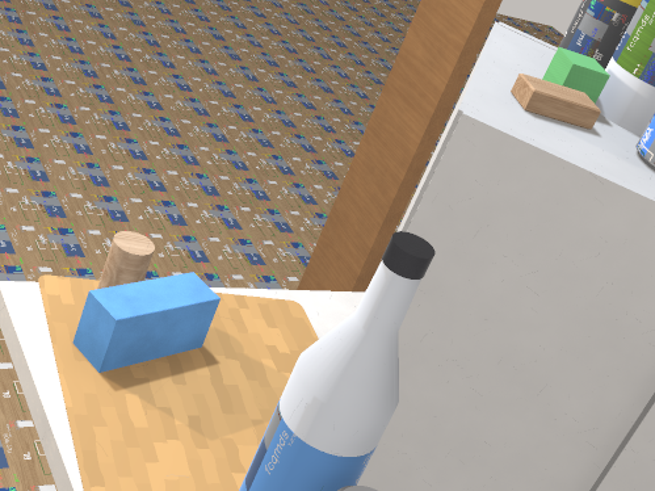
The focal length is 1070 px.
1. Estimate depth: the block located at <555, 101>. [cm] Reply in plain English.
79.2cm.
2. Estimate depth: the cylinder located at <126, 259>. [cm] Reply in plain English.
101.2cm.
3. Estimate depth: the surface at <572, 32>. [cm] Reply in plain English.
90.2cm.
